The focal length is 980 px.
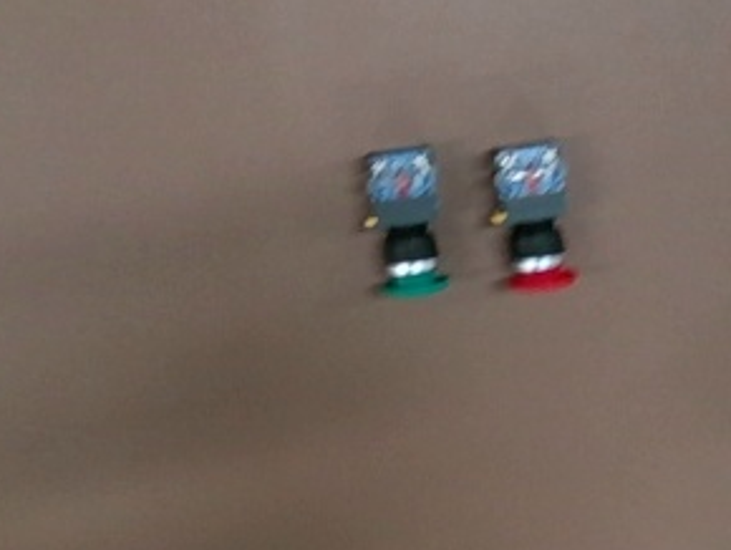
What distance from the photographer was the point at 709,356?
1.827 ft

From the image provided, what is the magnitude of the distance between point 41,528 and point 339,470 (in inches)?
7.48

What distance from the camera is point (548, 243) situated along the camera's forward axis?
52.2cm

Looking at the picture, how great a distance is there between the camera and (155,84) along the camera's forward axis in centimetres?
53.0

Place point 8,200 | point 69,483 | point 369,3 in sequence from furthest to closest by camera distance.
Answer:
1. point 69,483
2. point 8,200
3. point 369,3

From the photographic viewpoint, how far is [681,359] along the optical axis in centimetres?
55.8

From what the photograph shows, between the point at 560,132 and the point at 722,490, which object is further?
the point at 722,490

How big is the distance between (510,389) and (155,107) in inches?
10.09

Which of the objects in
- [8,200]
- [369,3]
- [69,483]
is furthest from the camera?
[69,483]

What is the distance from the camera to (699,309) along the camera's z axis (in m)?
0.550

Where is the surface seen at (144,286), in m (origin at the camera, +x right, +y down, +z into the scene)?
(-0.126, 0.006, 0.560)

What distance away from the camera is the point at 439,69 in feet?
1.713

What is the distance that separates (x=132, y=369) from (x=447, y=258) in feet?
0.642

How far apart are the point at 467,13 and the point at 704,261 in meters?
0.190

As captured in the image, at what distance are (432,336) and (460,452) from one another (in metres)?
0.075

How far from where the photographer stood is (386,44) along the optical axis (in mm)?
520

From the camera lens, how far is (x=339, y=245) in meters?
0.549

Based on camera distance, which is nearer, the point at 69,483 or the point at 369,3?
the point at 369,3

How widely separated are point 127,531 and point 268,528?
0.288 ft

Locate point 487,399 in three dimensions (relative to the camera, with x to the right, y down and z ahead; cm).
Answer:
(7.1, 7.3, 57.0)

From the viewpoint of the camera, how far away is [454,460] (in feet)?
1.903

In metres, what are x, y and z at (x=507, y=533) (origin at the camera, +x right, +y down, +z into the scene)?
(0.087, 0.157, 0.592)
